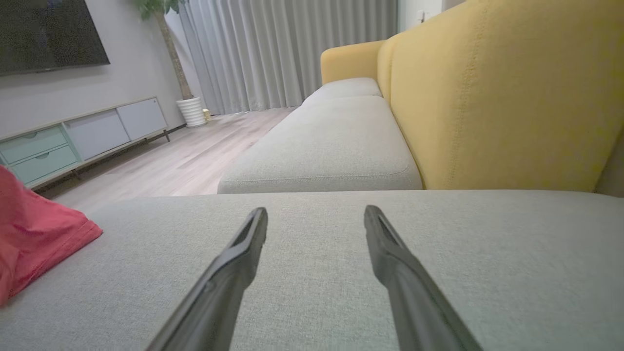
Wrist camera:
| distant one of pixel x=348, y=194, pixel x=142, y=181 | pixel x=142, y=181 |
| depth reading for pixel x=433, y=169 (feet) | 1.8 |
| farther of pixel x=238, y=65 and pixel x=193, y=155 | pixel x=238, y=65 |
